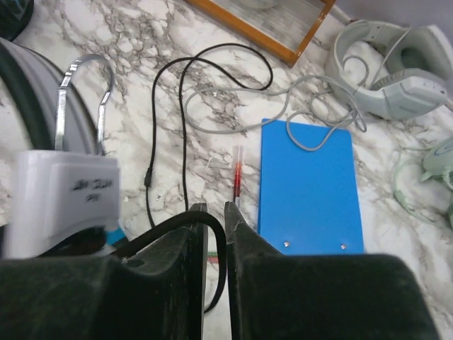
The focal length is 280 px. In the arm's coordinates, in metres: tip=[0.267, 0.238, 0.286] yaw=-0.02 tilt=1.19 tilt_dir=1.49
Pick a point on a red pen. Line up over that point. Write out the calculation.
Red pen: at (237, 177)
Where the gripper would land: (197, 242)
Error right in the image ~ 0.059 m
Error up in the image ~ 0.097 m
Image right, in the arm's axes = (cos(yaw), sin(yaw)) = (cos(-0.02), sin(-0.02)) = (1.000, -0.020)
Image up, in the arm's axes = (-sin(yaw), cos(yaw)) = (0.020, 1.000)
Move = error right * image right + error up * image up = 0.059 * (1.000, -0.020) + 0.097 * (0.020, 1.000) = (0.061, 0.096) m
Goal = tip + move = (0.267, 0.238) + (0.061, 0.096) = (0.328, 0.334) m
Length of the move = sqrt(0.061**2 + 0.096**2) = 0.114 m
Lined up to begin with (within 0.02 m)? 0.114 >= 0.02, so no
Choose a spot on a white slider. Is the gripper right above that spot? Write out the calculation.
White slider: at (64, 195)
Where the gripper would land: (197, 242)
Error right in the image ~ -0.057 m
Error up in the image ~ -0.006 m (measured parallel to the ground, though from here the point appears above the landing spot)
Image right, in the arm's axes = (cos(yaw), sin(yaw)) = (cos(-0.02), sin(-0.02)) = (1.000, -0.020)
Image up, in the arm's axes = (-sin(yaw), cos(yaw)) = (0.020, 1.000)
Move = error right * image right + error up * image up = -0.057 * (1.000, -0.020) + (-0.006) * (0.020, 1.000) = (-0.057, -0.005) m
Goal = tip + move = (0.267, 0.238) + (-0.057, -0.005) = (0.210, 0.233) m
Length of the move = sqrt((-0.057)**2 + (-0.005)**2) = 0.057 m
Lined up (within 0.02 m)? 0.057 >= 0.02, so no
